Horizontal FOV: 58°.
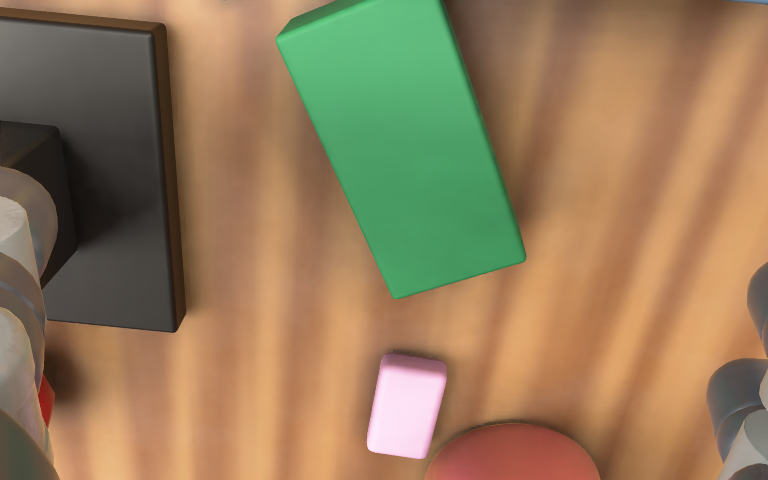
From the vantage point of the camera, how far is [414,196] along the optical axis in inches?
8.91

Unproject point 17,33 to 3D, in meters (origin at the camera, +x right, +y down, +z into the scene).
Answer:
(-0.117, -0.066, 0.220)

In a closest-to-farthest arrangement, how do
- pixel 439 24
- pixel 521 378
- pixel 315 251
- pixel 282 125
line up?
pixel 439 24
pixel 282 125
pixel 315 251
pixel 521 378

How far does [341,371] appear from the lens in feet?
0.985

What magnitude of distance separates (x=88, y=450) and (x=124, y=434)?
2.3 centimetres

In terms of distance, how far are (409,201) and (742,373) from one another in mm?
109

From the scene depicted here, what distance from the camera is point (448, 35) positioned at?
201 millimetres

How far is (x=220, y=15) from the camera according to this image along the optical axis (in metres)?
0.229

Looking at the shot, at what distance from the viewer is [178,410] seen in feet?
1.039

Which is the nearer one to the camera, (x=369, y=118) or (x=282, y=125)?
(x=369, y=118)

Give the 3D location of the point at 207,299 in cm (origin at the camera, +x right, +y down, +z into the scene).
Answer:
(-7.3, 2.5, 28.5)

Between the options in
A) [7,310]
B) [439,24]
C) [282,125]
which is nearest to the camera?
[7,310]

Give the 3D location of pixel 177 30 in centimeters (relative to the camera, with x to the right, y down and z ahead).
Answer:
(-7.0, -7.1, 23.2)

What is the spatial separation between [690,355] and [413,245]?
136mm

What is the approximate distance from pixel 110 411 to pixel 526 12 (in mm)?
250

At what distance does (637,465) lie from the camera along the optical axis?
0.318m

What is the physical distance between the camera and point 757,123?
0.237 m

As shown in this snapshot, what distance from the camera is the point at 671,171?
24.7 centimetres

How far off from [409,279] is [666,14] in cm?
12.1

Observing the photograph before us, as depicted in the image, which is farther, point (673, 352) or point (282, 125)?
point (673, 352)

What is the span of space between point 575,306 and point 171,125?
17.0 centimetres

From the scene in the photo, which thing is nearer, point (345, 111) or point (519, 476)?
point (345, 111)

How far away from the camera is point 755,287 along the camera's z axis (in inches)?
6.13
